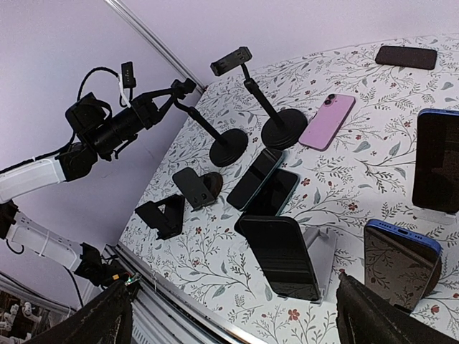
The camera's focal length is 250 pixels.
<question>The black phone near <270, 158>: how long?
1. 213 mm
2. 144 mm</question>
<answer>2</answer>
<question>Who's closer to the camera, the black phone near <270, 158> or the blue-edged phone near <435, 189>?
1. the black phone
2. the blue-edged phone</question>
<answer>2</answer>
